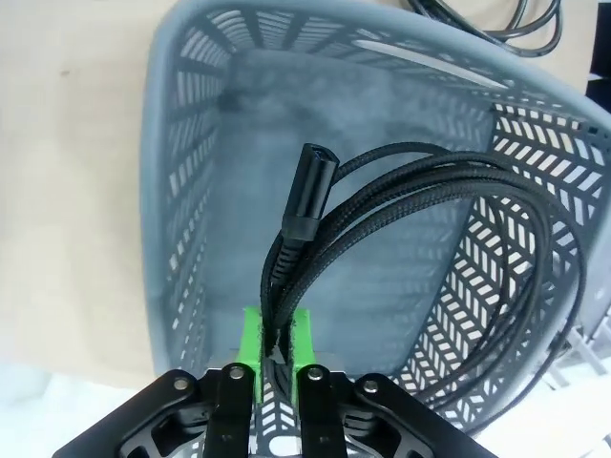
If I'm looking through this camera, how far away is the point at (304, 250)?
=> 5.0 in
Depth reading at the point at (133, 203)?
=> 9.1 in
Pick the nearer of the point at (286, 447) and the point at (556, 92).
=> The point at (556, 92)
Next, the distance between the point at (133, 203) and the point at (304, 250).
=> 6.5 in
Next: the point at (82, 417) or the point at (226, 199), which is closer to the camera?
=> The point at (226, 199)
Estimate the true distance between the point at (331, 35) and the point at (226, 199).
=> 5.5 in
Measure the straight-line distance from the point at (286, 447) to the point at (556, 92).
=> 11.8 in
